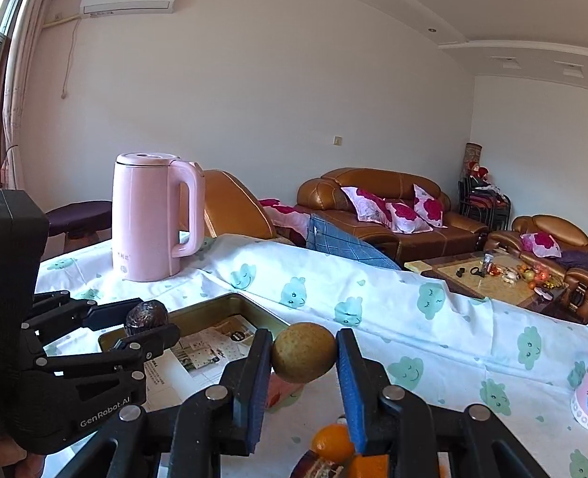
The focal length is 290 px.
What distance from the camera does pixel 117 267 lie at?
18.03 inches

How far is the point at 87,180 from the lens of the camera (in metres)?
1.785

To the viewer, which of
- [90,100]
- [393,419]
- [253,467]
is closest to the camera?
[393,419]

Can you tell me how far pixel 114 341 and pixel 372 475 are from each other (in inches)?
11.08

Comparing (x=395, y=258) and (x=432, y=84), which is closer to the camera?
(x=395, y=258)

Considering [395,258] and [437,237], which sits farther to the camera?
[437,237]

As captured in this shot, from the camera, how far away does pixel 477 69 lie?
318.5cm

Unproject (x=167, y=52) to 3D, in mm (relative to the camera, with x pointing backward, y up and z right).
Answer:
(-1781, 1491, -996)

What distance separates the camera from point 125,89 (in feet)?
5.660

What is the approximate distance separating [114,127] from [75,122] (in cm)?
34.6

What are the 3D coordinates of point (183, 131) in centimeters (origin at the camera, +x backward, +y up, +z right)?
(-205.4, 85.5, -87.0)

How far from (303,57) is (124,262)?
2558mm

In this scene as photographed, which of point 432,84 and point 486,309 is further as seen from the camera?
point 432,84

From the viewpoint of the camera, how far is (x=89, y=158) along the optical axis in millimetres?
1751

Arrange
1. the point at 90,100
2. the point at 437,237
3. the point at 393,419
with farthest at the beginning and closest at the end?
the point at 437,237 → the point at 90,100 → the point at 393,419

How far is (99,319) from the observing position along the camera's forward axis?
0.170 metres

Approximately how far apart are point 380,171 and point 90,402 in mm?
3031

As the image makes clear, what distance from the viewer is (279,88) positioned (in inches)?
90.68

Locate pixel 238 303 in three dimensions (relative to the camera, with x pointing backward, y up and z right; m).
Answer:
(-0.378, -0.086, -0.075)

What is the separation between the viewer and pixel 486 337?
0.319m

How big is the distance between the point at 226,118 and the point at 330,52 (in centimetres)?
125.0

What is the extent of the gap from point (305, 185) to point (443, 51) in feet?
9.637

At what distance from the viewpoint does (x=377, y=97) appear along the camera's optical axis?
277.9cm
